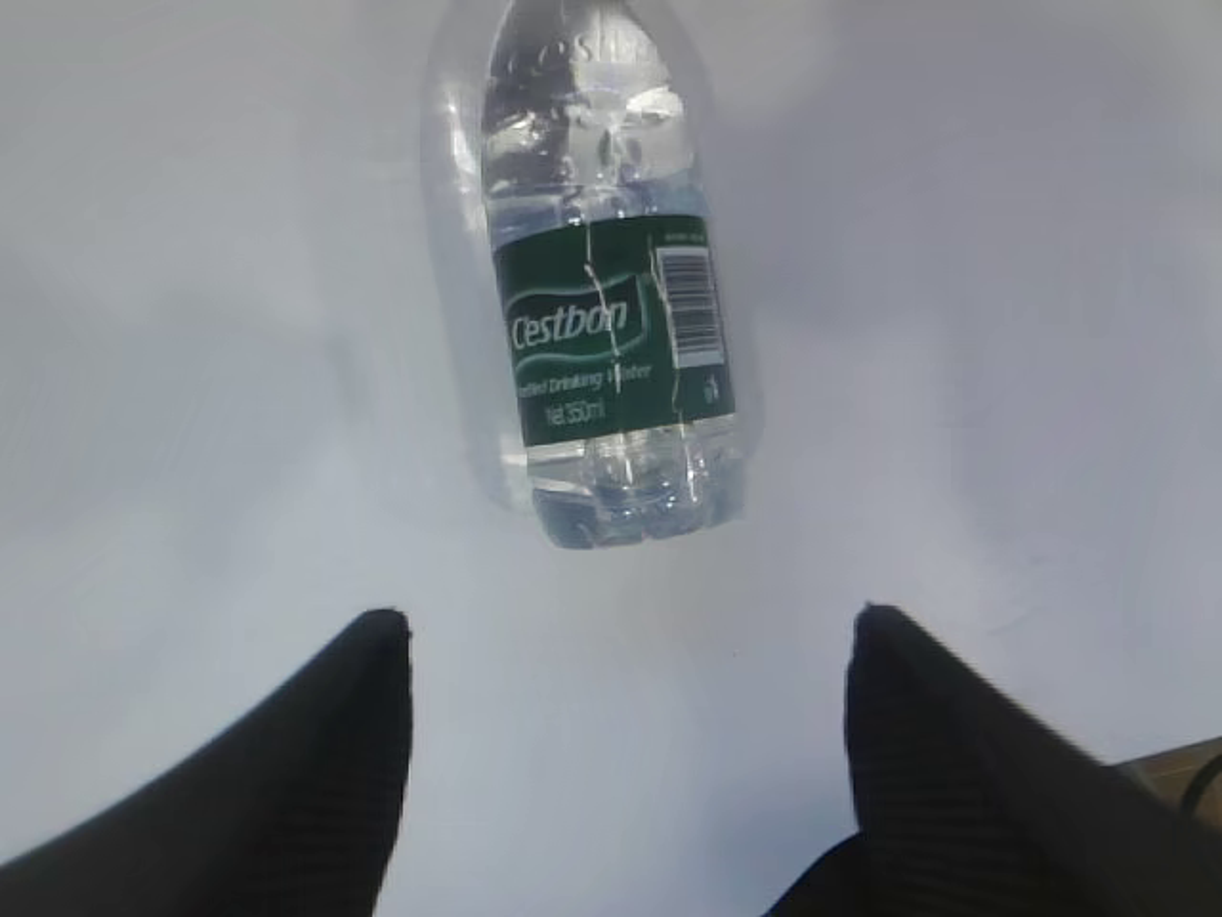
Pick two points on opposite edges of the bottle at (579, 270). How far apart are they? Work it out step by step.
Physical size ≈ 5.6 cm
Edge pixels: (500, 282), (709, 252)
Apparent size = √((709 - 500)² + (282 - 252)²) = 211 px
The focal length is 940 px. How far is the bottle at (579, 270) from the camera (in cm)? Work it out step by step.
Distance from the camera = focal length × physical size / apparent size = 940 × 5.6 / 211 = 24.9 cm
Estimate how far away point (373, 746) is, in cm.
10.3
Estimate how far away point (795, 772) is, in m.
0.297
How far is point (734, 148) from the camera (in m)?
0.293
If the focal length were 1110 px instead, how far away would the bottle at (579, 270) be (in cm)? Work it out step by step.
Distance from the camera = focal length × physical size / apparent size = 1110 × 5.6 / 211 = 29.5 cm
